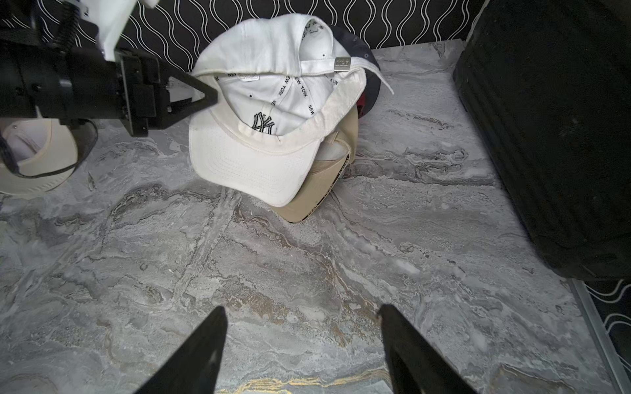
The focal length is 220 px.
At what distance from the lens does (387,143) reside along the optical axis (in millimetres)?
420

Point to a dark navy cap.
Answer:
[358,48]

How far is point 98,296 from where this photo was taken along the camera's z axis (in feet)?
1.20

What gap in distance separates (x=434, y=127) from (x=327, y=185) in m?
0.26

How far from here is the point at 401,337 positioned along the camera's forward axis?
0.251 ft

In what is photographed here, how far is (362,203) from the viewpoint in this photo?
37.9 centimetres

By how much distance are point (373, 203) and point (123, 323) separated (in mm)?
438

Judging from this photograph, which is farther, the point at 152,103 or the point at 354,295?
the point at 354,295

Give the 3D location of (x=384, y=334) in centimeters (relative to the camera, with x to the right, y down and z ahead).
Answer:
(3.3, 5.6, 9.3)

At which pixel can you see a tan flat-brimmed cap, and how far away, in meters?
(318,194), 0.322 meters

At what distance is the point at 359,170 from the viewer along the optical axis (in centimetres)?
40.5

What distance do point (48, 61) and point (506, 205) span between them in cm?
57.9

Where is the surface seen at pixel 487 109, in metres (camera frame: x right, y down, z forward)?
(0.270, -0.115, 0.326)

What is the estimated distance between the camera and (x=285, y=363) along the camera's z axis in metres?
0.30

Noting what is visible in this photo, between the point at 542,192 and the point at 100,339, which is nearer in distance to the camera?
the point at 542,192

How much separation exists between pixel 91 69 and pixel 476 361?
0.53 m

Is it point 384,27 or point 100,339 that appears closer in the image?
point 100,339

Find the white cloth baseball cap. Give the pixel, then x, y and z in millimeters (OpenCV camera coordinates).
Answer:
(252, 161), at (-74, -41, 307)

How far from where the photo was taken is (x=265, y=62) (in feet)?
1.02

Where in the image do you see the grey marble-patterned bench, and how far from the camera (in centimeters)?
(409, 238), 34.8 centimeters

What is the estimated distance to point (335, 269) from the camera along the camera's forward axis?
13.47 inches
